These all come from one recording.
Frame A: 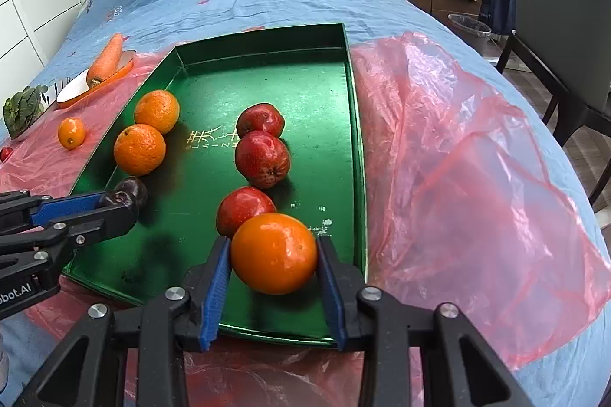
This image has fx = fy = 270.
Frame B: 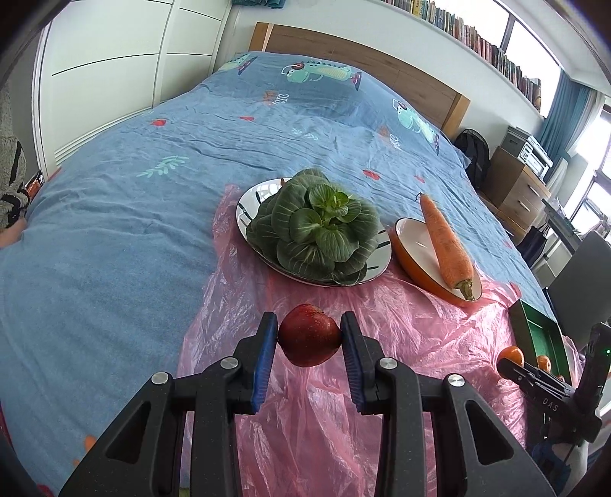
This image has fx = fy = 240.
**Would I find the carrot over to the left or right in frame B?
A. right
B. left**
A

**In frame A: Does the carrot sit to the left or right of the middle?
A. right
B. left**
B

